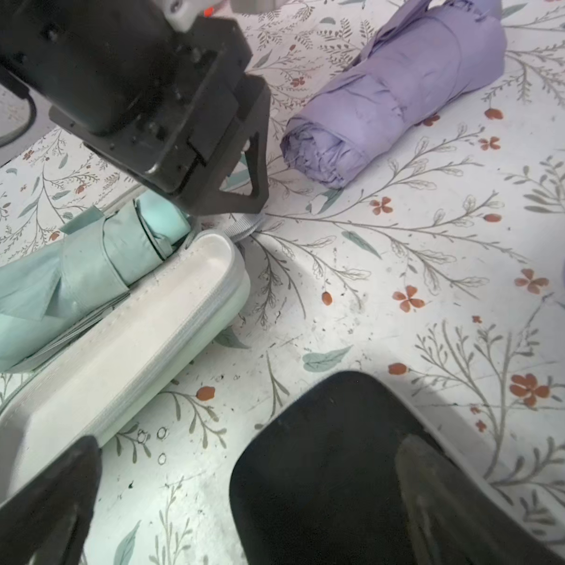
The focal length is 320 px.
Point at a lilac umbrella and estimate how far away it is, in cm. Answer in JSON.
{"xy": [434, 55], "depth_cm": 19.4}
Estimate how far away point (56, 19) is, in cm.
10.6
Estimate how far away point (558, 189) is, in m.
0.171
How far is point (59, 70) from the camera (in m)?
0.116
